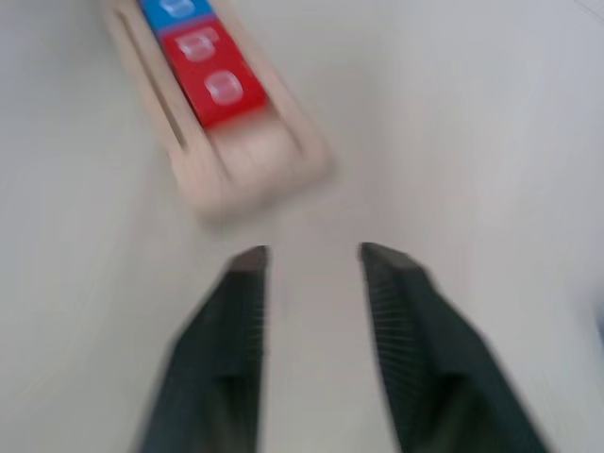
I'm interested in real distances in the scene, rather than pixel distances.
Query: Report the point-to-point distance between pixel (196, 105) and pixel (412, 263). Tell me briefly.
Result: Looks like 0.116 meters.
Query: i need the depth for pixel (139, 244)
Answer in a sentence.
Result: It's roughly 0.158 meters from the lens.
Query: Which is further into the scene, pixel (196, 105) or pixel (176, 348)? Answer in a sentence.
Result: My answer is pixel (196, 105).
